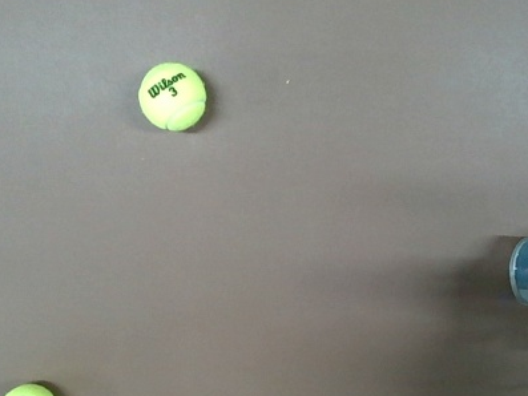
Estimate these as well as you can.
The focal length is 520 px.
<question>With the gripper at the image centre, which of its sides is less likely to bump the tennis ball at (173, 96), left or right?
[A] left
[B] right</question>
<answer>B</answer>
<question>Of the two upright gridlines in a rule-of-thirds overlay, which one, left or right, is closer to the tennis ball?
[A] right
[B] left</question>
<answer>B</answer>
